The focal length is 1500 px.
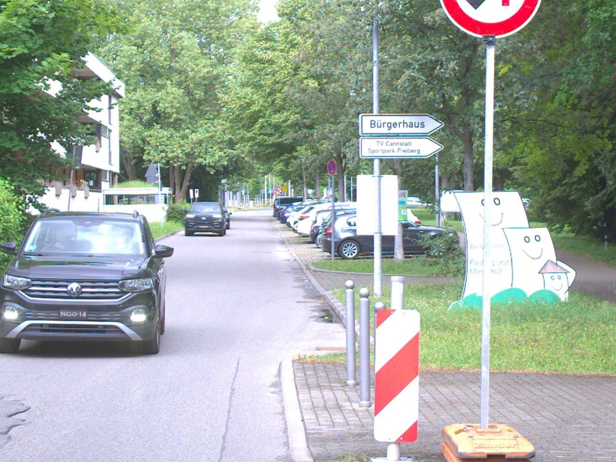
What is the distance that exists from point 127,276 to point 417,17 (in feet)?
35.4

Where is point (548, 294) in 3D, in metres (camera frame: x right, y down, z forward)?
(3.49, 0.91, 21.94)

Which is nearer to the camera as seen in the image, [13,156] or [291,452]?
[291,452]

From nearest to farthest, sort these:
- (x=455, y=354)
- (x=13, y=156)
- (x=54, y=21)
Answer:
(x=455, y=354) → (x=54, y=21) → (x=13, y=156)

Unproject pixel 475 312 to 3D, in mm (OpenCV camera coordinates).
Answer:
(2331, 1126, 20913)

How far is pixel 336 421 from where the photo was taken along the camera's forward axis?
36.0 feet

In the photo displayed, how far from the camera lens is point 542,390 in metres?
13.3

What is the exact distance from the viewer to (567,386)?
45.2 ft

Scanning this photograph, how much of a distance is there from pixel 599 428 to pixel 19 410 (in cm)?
449

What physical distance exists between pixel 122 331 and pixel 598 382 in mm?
5115

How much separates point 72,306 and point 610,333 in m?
6.59

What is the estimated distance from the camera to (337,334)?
19629 millimetres

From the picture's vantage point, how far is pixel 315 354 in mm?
16572

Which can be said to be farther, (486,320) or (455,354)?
(486,320)

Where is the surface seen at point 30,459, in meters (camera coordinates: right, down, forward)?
(-1.74, 1.42, 9.39)

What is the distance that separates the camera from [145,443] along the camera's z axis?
1012cm

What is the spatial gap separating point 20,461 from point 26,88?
857 inches

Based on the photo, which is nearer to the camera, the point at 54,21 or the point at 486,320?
the point at 486,320

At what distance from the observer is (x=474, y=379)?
14.2 m

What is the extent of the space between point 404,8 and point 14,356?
10768 millimetres

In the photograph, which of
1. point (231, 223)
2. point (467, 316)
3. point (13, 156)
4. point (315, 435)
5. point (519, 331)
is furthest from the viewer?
point (231, 223)

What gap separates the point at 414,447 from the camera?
8.57 m

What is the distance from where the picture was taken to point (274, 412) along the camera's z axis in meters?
11.7
